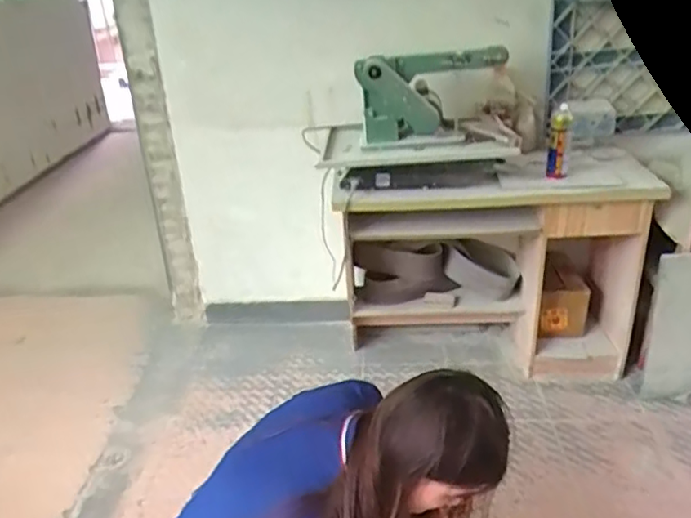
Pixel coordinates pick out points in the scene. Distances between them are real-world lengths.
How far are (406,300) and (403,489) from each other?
4.781ft

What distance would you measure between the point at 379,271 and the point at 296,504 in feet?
4.653

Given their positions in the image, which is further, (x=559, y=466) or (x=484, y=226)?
(x=484, y=226)

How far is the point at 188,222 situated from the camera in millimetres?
2524

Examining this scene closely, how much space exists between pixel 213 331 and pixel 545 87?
5.377ft

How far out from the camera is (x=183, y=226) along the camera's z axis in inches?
100.15

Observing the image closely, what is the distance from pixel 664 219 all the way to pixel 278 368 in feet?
4.736

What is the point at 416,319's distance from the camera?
7.905 feet

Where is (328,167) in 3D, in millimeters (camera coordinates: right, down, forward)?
(-56, -307, 2038)

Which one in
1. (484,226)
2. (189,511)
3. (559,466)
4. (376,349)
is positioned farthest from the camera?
(376,349)

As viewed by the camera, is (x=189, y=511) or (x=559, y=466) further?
(x=559, y=466)

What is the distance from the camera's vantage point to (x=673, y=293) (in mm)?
1993

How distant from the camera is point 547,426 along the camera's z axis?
6.597 feet

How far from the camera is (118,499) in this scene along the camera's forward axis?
184.1 centimetres

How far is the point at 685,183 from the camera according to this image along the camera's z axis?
6.433ft

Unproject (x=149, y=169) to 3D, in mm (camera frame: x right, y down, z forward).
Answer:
(-789, -361, 2465)

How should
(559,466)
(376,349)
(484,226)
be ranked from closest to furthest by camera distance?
1. (559,466)
2. (484,226)
3. (376,349)

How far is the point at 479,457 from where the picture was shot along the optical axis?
2.851ft

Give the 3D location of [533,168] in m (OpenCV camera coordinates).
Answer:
(0.690, -0.331, 2.240)

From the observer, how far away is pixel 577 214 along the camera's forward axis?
6.359 feet

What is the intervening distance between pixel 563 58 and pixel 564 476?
1.392 meters

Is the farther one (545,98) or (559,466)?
(545,98)

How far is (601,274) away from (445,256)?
1.906ft
